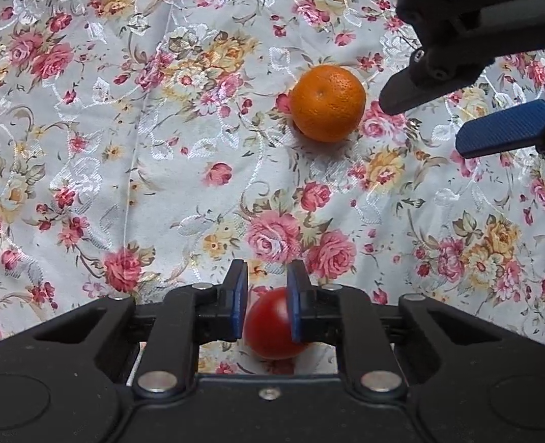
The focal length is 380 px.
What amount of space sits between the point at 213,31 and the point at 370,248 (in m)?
0.152

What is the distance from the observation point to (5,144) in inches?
7.00

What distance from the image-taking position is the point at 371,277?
0.192 meters

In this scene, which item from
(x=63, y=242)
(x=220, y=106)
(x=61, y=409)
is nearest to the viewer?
(x=61, y=409)

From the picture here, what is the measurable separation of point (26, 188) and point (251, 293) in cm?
13.3

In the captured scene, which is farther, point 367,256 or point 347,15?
point 347,15

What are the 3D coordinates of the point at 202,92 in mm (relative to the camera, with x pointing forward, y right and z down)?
(197, -39, -70)

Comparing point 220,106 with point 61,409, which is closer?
point 61,409

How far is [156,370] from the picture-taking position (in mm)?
66

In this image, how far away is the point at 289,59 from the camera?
205 mm

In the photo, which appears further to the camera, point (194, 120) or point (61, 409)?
point (194, 120)

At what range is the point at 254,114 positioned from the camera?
0.650 feet

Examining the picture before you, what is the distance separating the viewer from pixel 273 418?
0.183 feet

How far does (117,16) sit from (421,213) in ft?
0.714

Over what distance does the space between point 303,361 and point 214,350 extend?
44 mm

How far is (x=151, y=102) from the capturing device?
19.1cm

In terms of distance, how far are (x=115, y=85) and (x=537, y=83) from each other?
0.985 feet

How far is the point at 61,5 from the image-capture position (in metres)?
0.192

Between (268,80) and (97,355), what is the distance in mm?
174

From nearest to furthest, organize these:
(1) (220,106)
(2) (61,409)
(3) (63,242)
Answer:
(2) (61,409) → (3) (63,242) → (1) (220,106)

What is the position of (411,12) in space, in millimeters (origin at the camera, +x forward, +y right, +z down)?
(79, 35, -50)

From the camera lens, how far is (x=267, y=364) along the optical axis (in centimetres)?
17.9

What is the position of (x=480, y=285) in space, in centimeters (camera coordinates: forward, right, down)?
(19.8, 12.2, 4.1)
